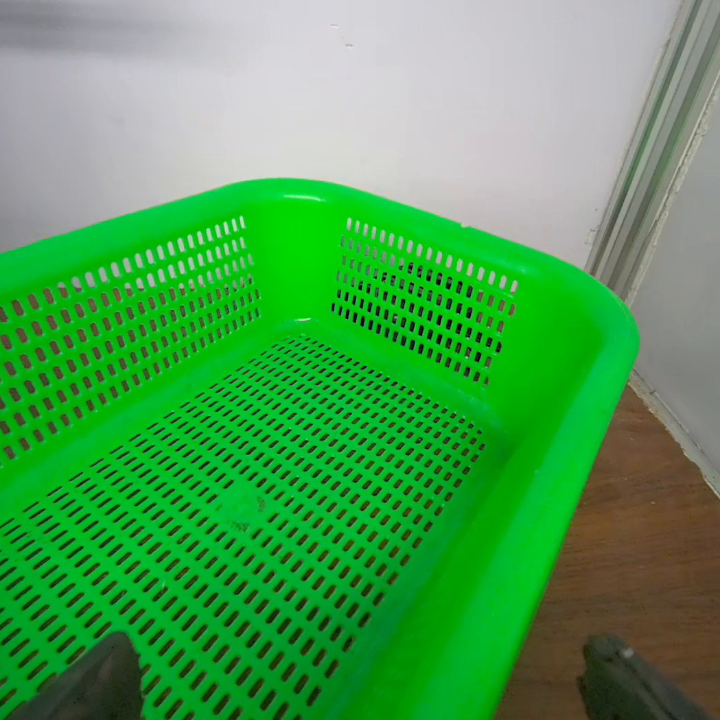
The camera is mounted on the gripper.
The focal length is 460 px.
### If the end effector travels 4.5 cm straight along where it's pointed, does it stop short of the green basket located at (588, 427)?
Yes

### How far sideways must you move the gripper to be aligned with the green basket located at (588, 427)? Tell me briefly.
Taken left-right from the claw, the green basket located at (588, 427) is located 83 mm right.

